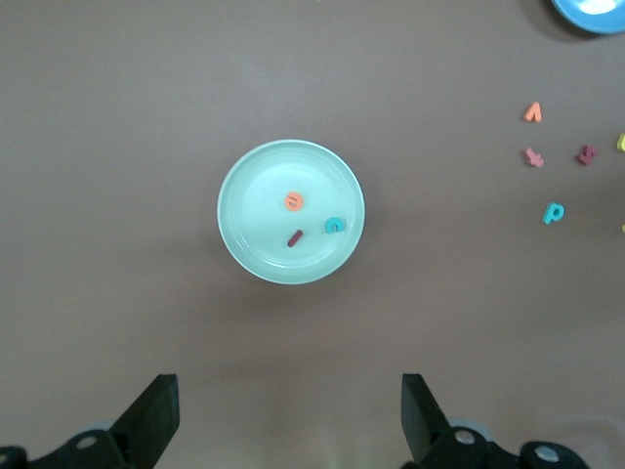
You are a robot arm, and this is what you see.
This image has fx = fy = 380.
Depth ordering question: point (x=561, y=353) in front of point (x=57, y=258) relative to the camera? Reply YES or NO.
NO
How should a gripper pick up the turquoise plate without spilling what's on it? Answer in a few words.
Grip the rim and keep it level.
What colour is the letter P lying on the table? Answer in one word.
Blue
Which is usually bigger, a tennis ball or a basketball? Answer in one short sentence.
A basketball is bigger than a tennis ball.
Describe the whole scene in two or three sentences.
A pale turquoise plate holding three small, colourful pieces sits on a plain greyish-brown surface. More small letter-shaped pieces are scattered to the right, and part of a blue dish shows in the top right corner. Two black gripper fingers reach in from the bottom edge.
